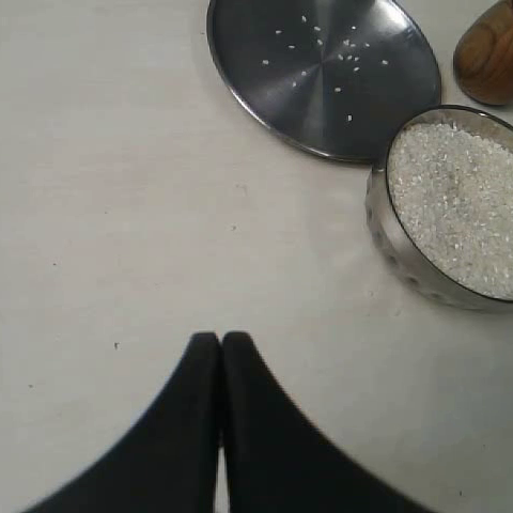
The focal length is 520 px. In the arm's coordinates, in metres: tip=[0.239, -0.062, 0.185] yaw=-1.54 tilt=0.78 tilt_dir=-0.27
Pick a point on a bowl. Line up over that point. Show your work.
Bowl: pixel (412, 266)
Spot straight below the gripper: (117, 412)
Offset right in the picture ≈ 0.165 m
Offset up in the picture ≈ 0.085 m
Picture right, in the arm's axes = (cos(yaw), sin(yaw)) = (cos(-1.54), sin(-1.54)) = (0.031, -1.000)
Picture up, in the arm's axes = (-sin(yaw), cos(yaw)) = (1.000, 0.031)
Move = offset right * picture right + offset up * picture up = 0.165 * (0.031, -1.000) + 0.085 * (1.000, 0.031) = (0.090, -0.162) m
Target = tip + move = (0.239, -0.062) + (0.090, -0.162) = (0.329, -0.224) m
Distance to move = sqrt(0.090^2 + (-0.162)^2) = 0.185 m
Lined up to begin with (within 0.02 m)? 0.185 >= 0.02, so no
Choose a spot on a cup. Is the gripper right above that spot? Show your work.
Cup: pixel (507, 53)
Spot straight below the gripper: (117, 412)
Offset right in the picture ≈ 0.271 m
Offset up in the picture ≈ 0.265 m
Picture right, in the arm's axes = (cos(yaw), sin(yaw)) = (cos(-1.54), sin(-1.54)) = (0.031, -1.000)
Picture up, in the arm's axes = (-sin(yaw), cos(yaw)) = (1.000, 0.031)
Move = offset right * picture right + offset up * picture up = 0.271 * (0.031, -1.000) + 0.265 * (1.000, 0.031) = (0.273, -0.263) m
Target = tip + move = (0.239, -0.062) + (0.273, -0.263) = (0.512, -0.325) m
Distance to move = sqrt(0.273^2 + (-0.263)^2) = 0.379 m
Lined up (within 0.02 m)? 0.379 >= 0.02, so no
